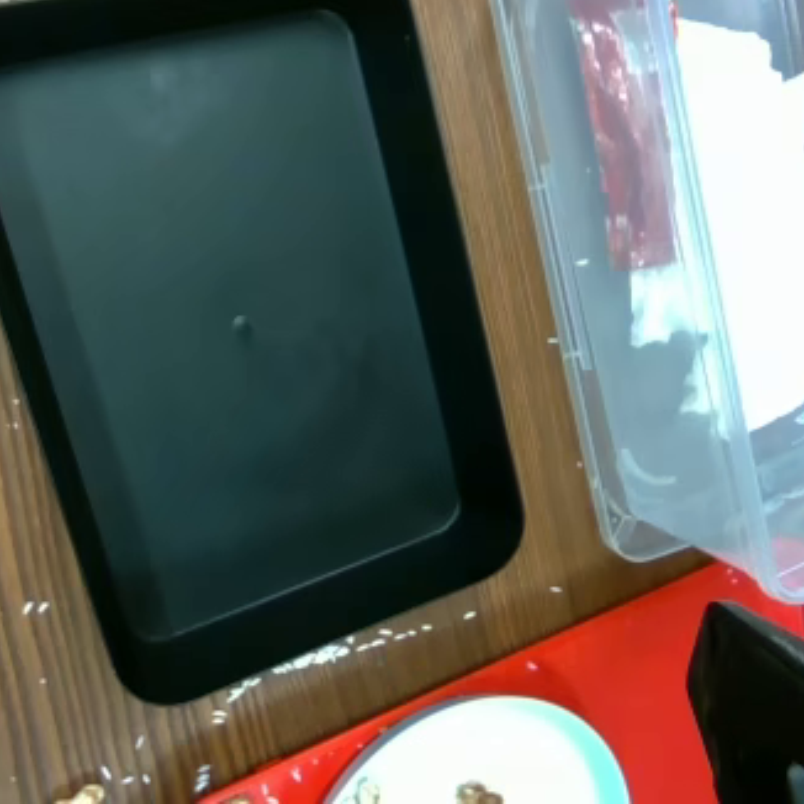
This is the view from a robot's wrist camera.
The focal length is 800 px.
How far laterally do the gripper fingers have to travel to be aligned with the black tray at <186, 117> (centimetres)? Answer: It comes to 5.2 centimetres to the left.
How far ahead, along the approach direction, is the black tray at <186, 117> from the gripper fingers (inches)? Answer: About 11.0 inches along the axis.
